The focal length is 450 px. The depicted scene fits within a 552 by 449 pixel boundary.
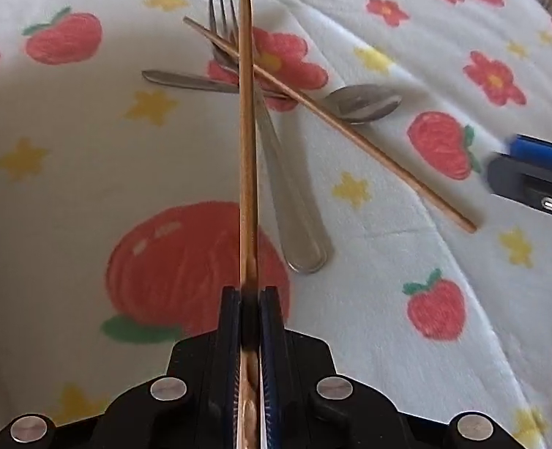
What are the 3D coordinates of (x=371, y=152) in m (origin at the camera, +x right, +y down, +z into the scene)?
(0.053, -0.039, 0.241)

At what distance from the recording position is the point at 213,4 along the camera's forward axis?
0.27 meters

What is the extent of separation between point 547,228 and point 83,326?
26.7cm

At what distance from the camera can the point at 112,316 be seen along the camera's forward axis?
0.17 metres

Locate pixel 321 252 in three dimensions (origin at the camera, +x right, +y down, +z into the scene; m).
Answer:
(0.021, 0.013, 0.209)

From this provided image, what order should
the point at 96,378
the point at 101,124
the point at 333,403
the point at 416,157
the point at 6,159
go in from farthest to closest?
the point at 416,157 → the point at 101,124 → the point at 6,159 → the point at 96,378 → the point at 333,403

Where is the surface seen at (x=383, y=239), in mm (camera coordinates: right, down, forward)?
(53, 8, 220)

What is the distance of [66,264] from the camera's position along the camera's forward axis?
180mm

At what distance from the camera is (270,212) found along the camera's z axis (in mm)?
213

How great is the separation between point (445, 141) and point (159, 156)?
0.17m

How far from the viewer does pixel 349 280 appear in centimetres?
20.7

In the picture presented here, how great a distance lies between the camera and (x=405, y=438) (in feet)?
0.23

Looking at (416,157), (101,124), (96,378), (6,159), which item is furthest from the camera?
(416,157)

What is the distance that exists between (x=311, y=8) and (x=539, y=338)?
0.849 ft

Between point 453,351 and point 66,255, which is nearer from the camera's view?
point 66,255

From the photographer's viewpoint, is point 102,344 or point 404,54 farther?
point 404,54

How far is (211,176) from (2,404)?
14.1 centimetres

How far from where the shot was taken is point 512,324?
8.50 inches

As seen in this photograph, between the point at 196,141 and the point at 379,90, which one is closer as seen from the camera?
the point at 196,141

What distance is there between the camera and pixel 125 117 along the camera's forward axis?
218 millimetres

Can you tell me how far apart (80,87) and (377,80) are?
0.18 m

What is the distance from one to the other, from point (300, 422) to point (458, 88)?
0.28 m

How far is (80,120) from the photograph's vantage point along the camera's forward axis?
21.1 centimetres
